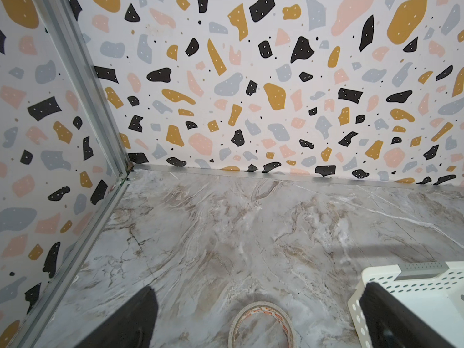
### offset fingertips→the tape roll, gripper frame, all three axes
right by 0.6in, down by 8.4in, forward by 5.3in

